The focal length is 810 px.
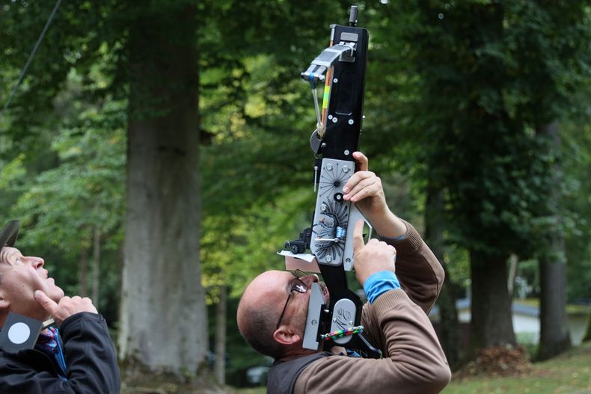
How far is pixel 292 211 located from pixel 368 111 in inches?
184

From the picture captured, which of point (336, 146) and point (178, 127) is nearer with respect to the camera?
point (336, 146)

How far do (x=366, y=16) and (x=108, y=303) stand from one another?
1023 inches

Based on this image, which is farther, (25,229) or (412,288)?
(25,229)

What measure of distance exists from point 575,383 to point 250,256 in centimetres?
1327

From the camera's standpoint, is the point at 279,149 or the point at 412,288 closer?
the point at 412,288

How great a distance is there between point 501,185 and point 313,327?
444 inches

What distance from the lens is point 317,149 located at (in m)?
3.00

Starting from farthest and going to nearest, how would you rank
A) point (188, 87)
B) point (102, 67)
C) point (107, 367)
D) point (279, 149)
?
1. point (279, 149)
2. point (102, 67)
3. point (188, 87)
4. point (107, 367)

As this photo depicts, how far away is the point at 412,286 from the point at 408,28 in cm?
830

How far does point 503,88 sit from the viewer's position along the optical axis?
1268 centimetres

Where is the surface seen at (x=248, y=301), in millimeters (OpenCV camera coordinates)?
(-166, 373, 2867)

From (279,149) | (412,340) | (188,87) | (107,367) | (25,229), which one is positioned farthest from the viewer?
(25,229)

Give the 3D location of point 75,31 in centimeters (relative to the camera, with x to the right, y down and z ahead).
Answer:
(-258, -194, 946)

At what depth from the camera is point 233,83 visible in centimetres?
1177

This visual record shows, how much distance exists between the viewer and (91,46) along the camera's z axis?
31.8 feet

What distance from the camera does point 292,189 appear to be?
15836 mm

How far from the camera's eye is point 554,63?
39.7ft

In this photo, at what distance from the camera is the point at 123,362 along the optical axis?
34.2 feet

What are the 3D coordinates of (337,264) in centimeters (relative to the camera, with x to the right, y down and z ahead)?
(15, 24, 290)

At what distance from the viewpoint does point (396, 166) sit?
15.2 meters

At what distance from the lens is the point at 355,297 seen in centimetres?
291

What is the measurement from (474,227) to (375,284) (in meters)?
11.6
